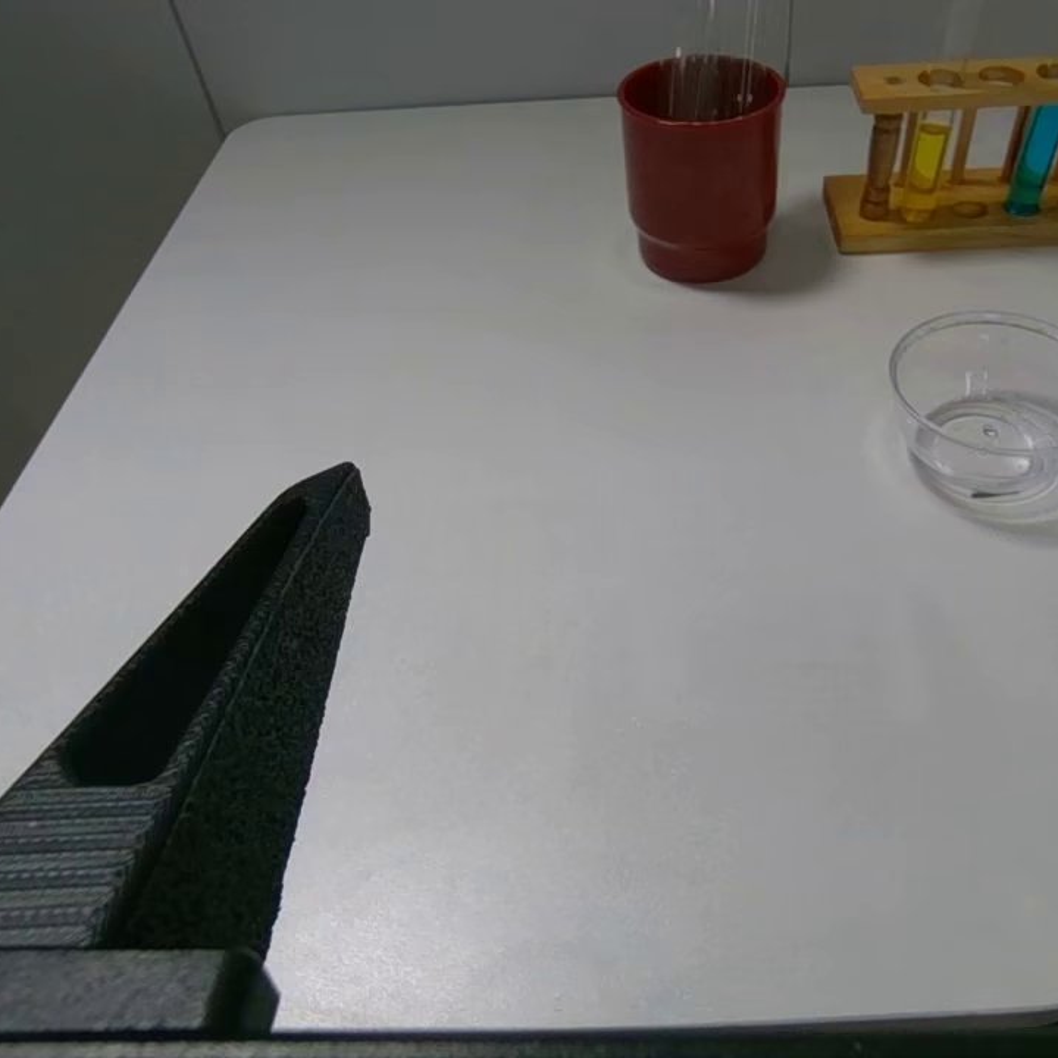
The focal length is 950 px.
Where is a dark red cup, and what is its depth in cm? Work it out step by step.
Pixel: (701, 159)
Edge pixels: (626, 169), (776, 169)
Apparent span = 776 - 626 = 150 px
True span: about 7.3 cm
Depth = focal length * true span / apparent span = 950 * 7.3 / 150 = 46.2 cm
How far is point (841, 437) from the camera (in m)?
0.41
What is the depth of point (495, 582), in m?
0.36
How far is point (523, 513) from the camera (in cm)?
38.8
